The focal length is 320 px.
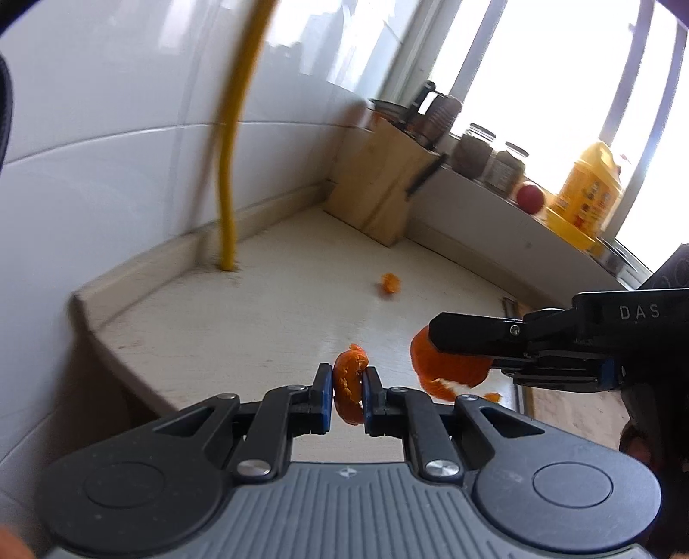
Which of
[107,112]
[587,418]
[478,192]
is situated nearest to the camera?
[107,112]

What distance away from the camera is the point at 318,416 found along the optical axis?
92 mm

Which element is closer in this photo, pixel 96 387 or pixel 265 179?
pixel 96 387

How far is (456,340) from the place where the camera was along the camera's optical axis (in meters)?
0.138

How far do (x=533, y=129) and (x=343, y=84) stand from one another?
469 millimetres

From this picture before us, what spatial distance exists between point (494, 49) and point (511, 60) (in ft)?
0.163

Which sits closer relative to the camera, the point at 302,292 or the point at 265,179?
the point at 302,292

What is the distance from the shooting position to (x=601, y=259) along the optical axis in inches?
22.82

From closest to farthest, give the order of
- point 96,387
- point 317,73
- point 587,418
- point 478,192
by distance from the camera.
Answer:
point 96,387 < point 587,418 < point 317,73 < point 478,192

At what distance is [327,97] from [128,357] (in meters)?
0.507

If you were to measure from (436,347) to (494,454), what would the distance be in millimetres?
86

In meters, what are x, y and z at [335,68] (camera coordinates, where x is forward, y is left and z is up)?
(0.447, 0.020, 0.385)

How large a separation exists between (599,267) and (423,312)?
0.486 metres

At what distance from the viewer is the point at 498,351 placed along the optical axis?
5.21 inches

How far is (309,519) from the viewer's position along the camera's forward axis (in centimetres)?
4.5

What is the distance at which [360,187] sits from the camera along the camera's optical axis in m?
0.596

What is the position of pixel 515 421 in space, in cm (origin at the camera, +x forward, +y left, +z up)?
(7.7, -4.8, -3.6)

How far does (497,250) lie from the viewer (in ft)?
2.125

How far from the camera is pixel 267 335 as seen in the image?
32.5 centimetres

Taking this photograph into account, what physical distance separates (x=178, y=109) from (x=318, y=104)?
11.94 inches

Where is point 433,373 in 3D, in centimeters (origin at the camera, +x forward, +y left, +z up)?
(15.5, -4.4, -4.0)

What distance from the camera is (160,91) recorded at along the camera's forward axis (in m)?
0.205

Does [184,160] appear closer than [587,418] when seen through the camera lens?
Yes
